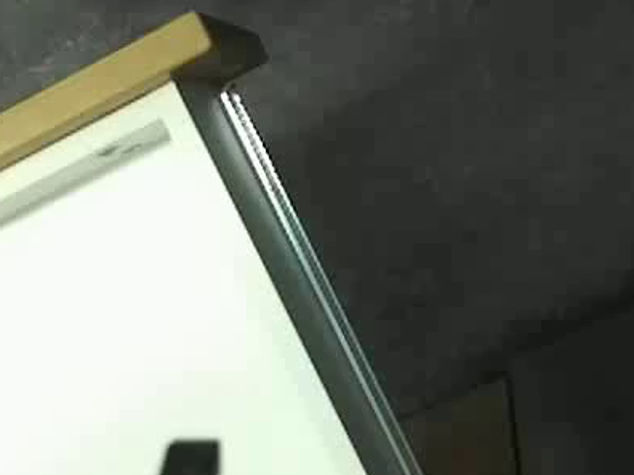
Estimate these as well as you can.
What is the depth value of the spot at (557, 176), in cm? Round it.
132 cm
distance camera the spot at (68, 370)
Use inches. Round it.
26 in
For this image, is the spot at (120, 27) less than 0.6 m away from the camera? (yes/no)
no
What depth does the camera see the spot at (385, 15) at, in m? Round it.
1.34 m
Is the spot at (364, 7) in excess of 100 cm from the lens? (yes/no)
yes
